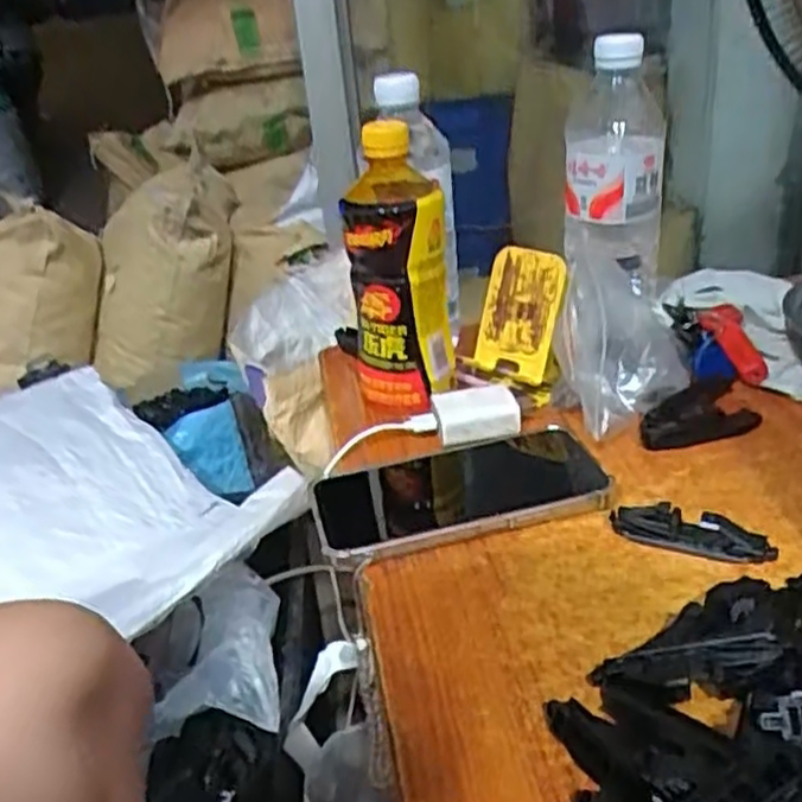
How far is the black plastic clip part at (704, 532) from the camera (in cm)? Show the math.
Edges: (610, 513), (778, 550)
Actual size ≈ 9.0 cm
Apparent size = √((778 − 610)² + (550 − 513)²) = 172 px
Focal length ≈ 840 px
Depth = focal length × actual size ÷ apparent size = 840 × 9.0 ÷ 172 = 44.0 cm
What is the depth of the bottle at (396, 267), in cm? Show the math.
Edges: (379, 118), (413, 415)
Actual size ≈ 20.1 cm
Apparent size = √((413 − 379)² + (415 − 118)²) = 299 px
Depth = focal length × actual size ÷ apparent size = 840 × 20.1 ÷ 299 = 56.5 cm
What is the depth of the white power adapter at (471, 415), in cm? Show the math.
Edges: (436, 421), (520, 408)
Actual size ≈ 5.6 cm
Apparent size = √((520 − 436)² + (421 − 408)²) = 85 px
Depth = focal length × actual size ÷ apparent size = 840 × 5.6 ÷ 85 = 55.3 cm
